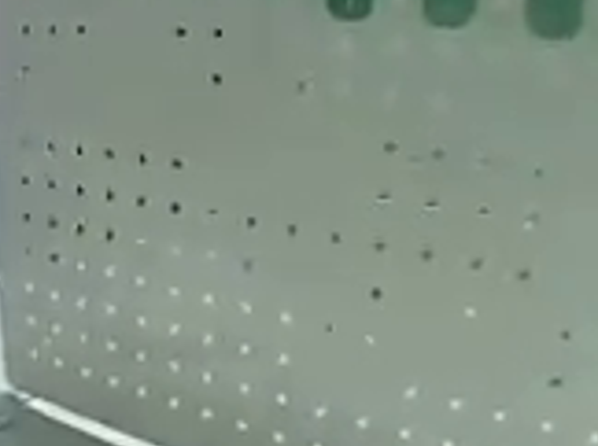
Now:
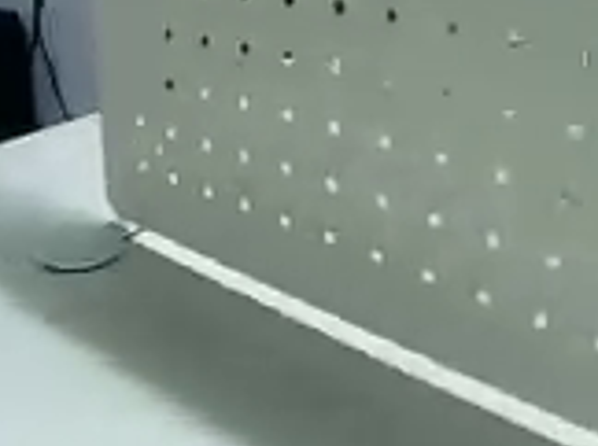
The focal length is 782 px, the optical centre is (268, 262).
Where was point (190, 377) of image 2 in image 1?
out of view
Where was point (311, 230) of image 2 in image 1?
[162, 397]
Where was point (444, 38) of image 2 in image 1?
[245, 271]
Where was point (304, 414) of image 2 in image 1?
out of view
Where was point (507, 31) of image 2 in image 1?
[284, 267]
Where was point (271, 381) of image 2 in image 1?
out of view
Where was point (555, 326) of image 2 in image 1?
out of view
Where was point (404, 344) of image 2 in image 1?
out of view
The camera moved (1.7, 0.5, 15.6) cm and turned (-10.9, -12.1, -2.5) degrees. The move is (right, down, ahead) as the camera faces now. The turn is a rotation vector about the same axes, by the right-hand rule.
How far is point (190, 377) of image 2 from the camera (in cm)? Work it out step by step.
Same point in image 1: out of view, so can't triangulate
Depth by eye ≈ 33.7 cm
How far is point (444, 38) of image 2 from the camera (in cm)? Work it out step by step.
Same point in image 1: (245, 271)
Lens distortion: too large to triangulate
Depth by eye ≈ 27.1 cm
